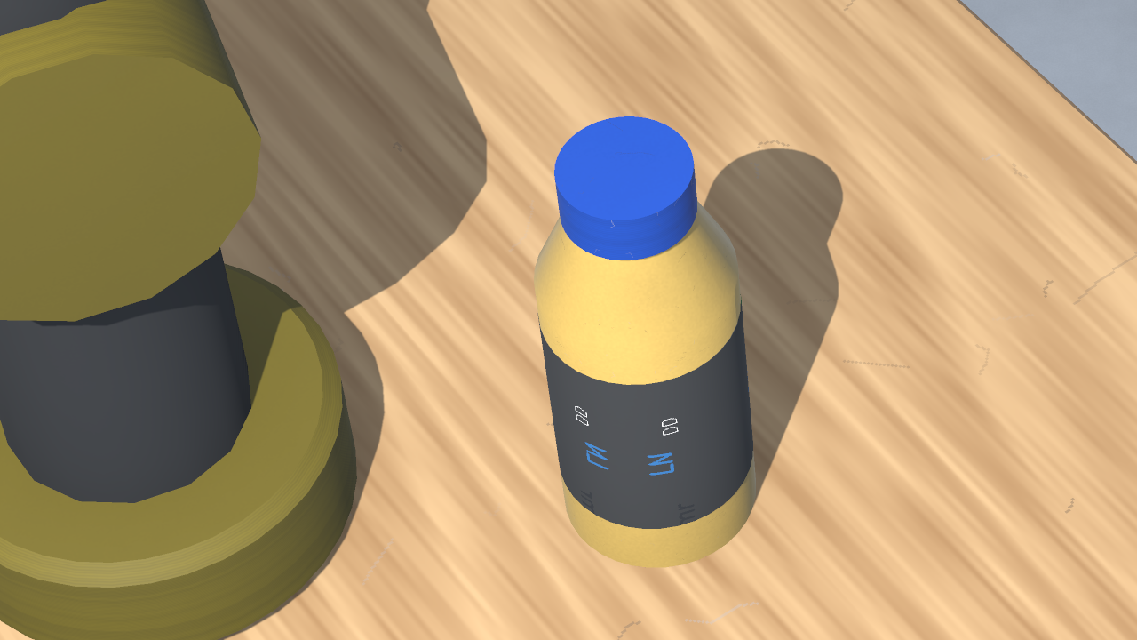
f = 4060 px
Input: Depth ordering question: the bottle near <644, 350> in front of the spot at <410, 114> relative to the camera? True or false?
Output: True
Input: How far off is the spot at <660, 311> from whoever took this picture?
Output: 87.7 centimeters
Input: Estimate the distance between the camera and the spot at <652, 155>.
Output: 87.1 centimeters
Input: Is the spot at <155, 630> in excess of 200 centimeters from the lens? True or false?
Output: False
Input: Distance from camera to the spot at <239, 243>: does it exceed 200 centimeters? True or false?
Output: False
